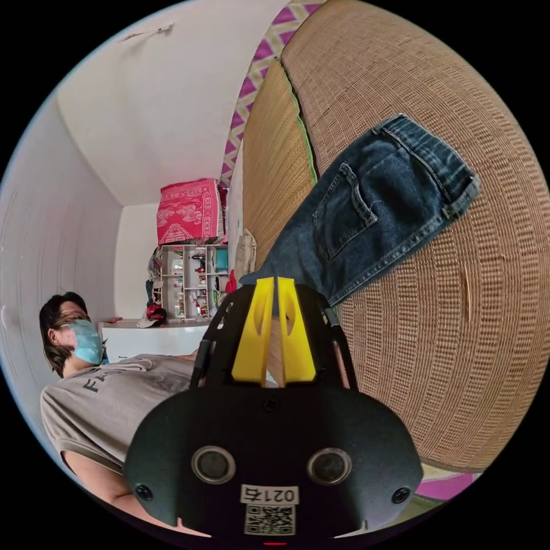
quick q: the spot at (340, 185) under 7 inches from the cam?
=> Nope.
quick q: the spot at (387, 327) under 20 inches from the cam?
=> Yep.
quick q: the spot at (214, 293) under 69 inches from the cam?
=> Nope.
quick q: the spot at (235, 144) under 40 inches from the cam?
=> Nope.
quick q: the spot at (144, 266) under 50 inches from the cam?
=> Nope.
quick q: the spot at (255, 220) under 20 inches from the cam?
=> Nope.
